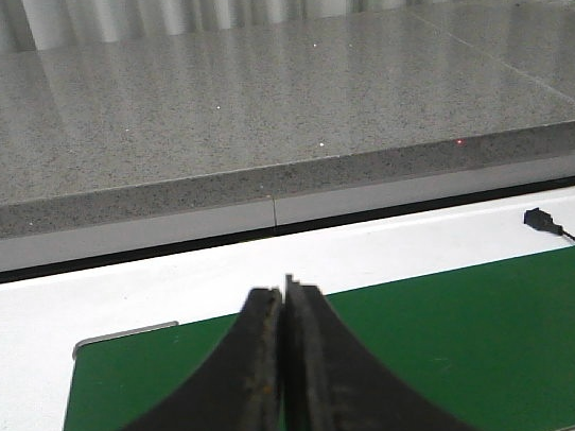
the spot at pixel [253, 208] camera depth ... 0.59 m
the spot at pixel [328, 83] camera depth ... 0.75 m
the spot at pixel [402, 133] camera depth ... 0.60 m
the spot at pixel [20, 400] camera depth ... 0.45 m
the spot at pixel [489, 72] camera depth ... 0.74 m
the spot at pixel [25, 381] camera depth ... 0.46 m
